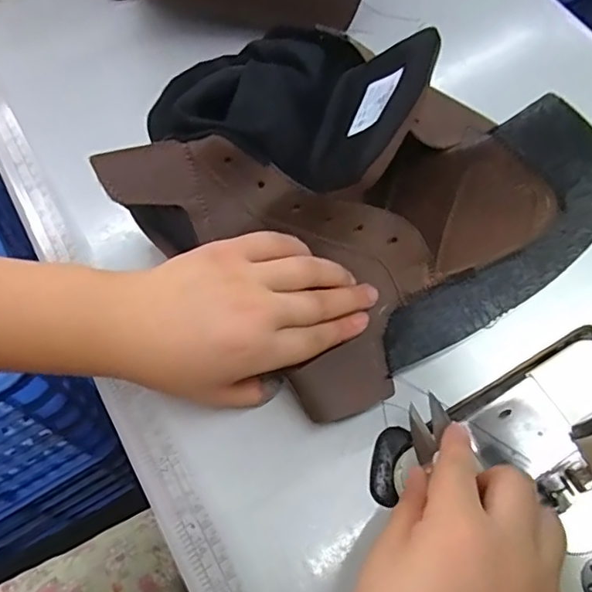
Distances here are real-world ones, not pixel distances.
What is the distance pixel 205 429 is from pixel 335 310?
10.7 centimetres

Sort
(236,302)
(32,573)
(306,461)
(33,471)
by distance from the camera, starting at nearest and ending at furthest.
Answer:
(236,302), (306,461), (32,573), (33,471)

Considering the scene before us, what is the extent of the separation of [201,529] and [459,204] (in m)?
0.237

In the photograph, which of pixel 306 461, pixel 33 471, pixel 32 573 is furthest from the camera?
pixel 33 471

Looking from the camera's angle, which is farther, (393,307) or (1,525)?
(1,525)

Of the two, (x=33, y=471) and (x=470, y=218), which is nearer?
(x=470, y=218)

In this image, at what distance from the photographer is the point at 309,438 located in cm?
33.5

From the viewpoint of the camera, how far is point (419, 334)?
1.133ft

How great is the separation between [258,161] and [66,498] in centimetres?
66.5

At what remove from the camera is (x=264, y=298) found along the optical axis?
0.986ft

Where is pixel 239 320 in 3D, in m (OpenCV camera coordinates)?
(-0.029, 0.013, 0.292)

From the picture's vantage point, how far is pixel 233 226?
1.075 feet

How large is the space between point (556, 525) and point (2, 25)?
540mm

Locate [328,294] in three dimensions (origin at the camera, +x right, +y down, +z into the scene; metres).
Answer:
(0.019, -0.001, 0.318)

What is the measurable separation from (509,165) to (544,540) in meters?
0.185

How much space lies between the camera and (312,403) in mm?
323

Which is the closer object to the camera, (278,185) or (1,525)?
(278,185)

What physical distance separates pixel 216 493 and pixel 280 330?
10.4cm

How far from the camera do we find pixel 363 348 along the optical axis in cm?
33.7

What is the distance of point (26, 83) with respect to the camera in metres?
0.460

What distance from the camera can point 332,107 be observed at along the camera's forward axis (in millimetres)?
322

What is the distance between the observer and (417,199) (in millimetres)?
340

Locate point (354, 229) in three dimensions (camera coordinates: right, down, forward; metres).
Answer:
(0.036, -0.041, 0.342)
